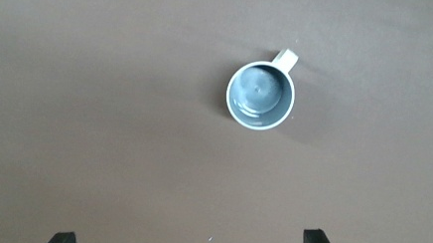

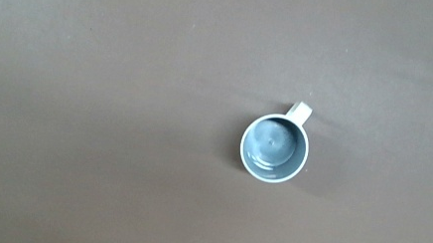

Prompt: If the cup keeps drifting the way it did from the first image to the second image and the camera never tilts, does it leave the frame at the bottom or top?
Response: Bottom.

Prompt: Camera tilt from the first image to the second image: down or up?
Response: Up.

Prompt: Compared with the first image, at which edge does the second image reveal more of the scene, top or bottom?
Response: Top.

